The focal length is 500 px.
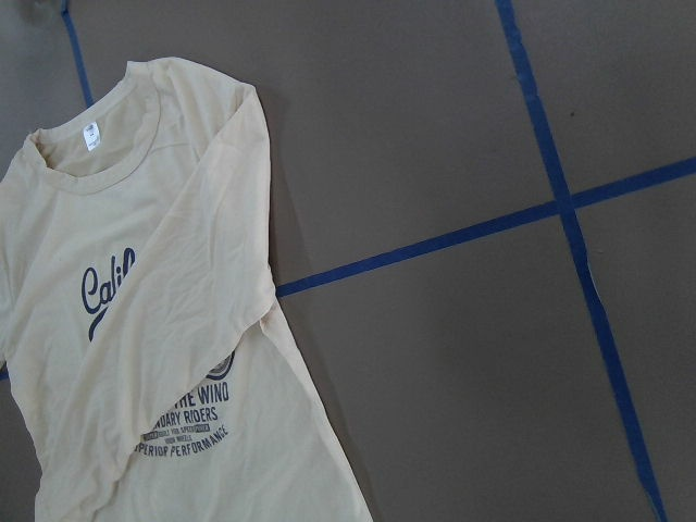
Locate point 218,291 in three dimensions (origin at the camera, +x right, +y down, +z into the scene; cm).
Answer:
(-12.0, 3.0, 45.8)

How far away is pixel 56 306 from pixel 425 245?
0.42 metres

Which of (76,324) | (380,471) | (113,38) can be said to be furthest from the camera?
(76,324)

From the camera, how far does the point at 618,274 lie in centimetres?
33.6

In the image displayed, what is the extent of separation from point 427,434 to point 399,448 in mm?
28

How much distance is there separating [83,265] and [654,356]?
1.726 feet

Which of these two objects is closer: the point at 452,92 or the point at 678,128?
the point at 678,128

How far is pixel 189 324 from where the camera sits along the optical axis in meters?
0.47

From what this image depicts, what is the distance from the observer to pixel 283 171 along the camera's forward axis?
1.420 feet

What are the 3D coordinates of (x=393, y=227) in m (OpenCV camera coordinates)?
(0.034, -0.025, 0.396)

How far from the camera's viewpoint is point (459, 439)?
385 mm

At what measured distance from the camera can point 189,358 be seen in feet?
1.56

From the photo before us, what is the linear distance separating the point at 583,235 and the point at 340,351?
0.21m

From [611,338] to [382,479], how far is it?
0.21m

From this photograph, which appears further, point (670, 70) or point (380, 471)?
point (380, 471)

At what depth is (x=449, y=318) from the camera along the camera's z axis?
383 mm

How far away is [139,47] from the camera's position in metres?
0.49

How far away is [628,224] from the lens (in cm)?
33.2

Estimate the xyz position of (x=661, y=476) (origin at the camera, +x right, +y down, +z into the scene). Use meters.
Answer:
(0.208, 0.145, 0.332)

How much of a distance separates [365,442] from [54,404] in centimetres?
37.1

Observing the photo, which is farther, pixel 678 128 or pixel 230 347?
pixel 230 347

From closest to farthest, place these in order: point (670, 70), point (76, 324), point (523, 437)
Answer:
point (670, 70) < point (523, 437) < point (76, 324)

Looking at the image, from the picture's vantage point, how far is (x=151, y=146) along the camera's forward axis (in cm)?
48.8
